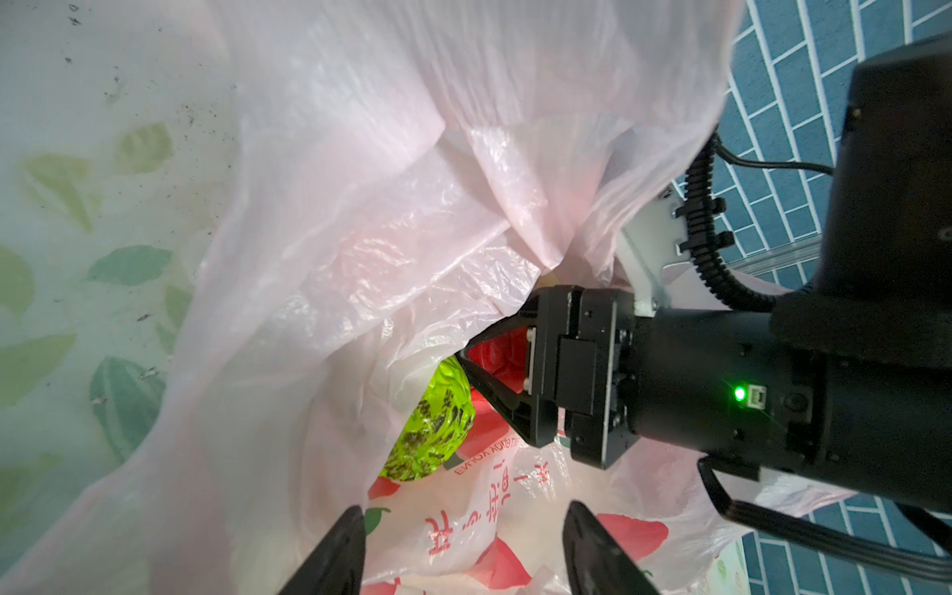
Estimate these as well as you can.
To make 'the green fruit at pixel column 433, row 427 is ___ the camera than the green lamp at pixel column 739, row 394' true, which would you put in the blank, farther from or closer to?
farther from
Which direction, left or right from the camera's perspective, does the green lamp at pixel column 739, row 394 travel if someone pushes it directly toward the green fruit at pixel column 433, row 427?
left
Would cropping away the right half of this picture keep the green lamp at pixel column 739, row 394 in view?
no
